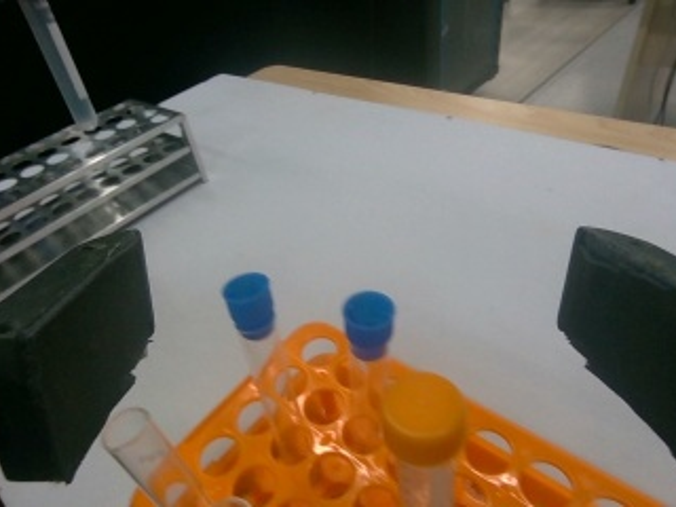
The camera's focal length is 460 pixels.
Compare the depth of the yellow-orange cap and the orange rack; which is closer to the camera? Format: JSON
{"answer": "yellow-orange cap"}

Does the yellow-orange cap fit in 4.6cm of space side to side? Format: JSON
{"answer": true}

